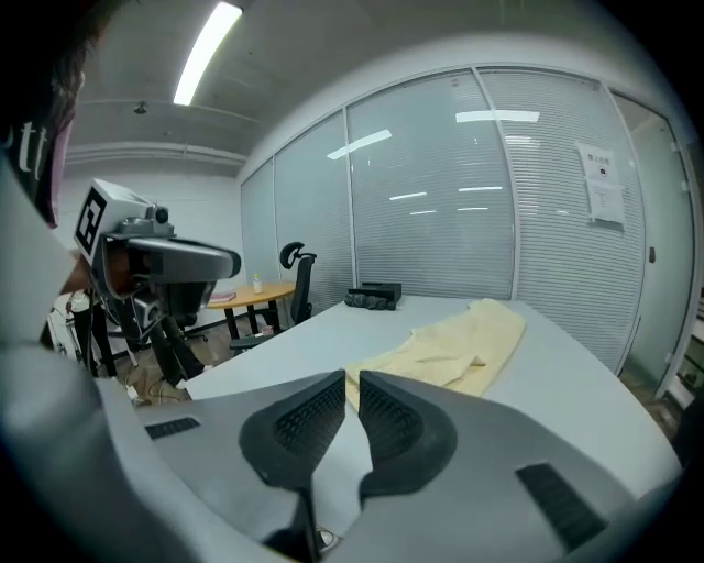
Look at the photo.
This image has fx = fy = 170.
From this vantage point, how far off is the pants near (455, 345)? Give it in m.
0.37 m
What is the distance between the camera and the surface at (204, 339)? Give it in m.
1.76 m
Which sits closer to the camera, the surface at (371, 206) or the surface at (240, 311), in this frame?
the surface at (371, 206)
How much is the distance from the pants near (455, 345) to the surface at (204, 339)? Give it in m.
2.73 m
